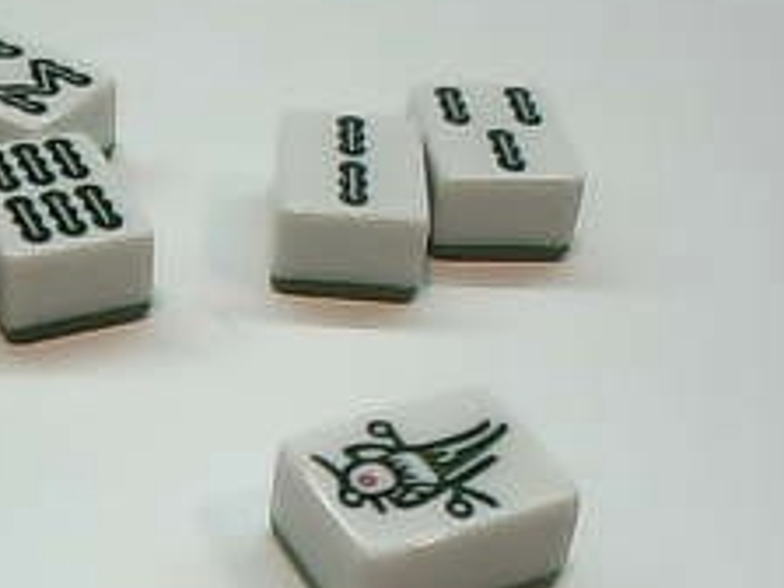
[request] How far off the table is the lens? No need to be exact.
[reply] ~21 cm
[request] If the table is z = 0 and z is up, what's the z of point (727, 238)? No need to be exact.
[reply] ~0 cm
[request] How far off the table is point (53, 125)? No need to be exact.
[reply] ~2 cm
